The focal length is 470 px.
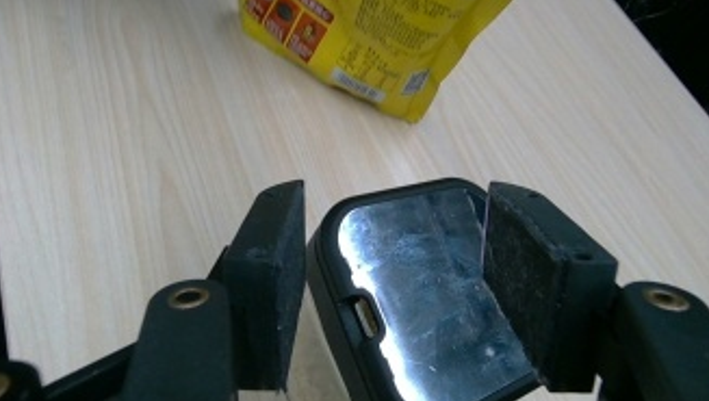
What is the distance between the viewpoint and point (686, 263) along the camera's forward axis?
346 millimetres

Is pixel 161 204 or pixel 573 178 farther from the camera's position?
pixel 573 178

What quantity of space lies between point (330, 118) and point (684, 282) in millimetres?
276

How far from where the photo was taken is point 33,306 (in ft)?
0.594

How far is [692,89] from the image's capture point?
1573 millimetres

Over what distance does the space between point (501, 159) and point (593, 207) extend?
77 millimetres

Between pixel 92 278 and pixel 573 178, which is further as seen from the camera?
pixel 573 178

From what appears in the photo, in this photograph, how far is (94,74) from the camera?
0.239 meters

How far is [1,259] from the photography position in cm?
18.5

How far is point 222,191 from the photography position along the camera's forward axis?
0.767 ft

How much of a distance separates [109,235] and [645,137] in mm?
423

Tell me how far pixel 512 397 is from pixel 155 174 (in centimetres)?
18.0

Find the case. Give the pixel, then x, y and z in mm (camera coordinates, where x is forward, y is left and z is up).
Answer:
[417, 298], at (150, -20, -31)

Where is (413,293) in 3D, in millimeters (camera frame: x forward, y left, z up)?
(150, -19, -29)

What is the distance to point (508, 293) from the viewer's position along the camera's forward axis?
0.091m

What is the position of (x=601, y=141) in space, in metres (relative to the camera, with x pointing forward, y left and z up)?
(0.383, -0.202, 0.048)

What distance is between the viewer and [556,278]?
0.238 feet

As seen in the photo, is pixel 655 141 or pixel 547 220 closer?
pixel 547 220

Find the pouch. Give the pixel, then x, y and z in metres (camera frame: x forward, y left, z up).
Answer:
(382, 14), at (0.241, -0.015, 0.097)
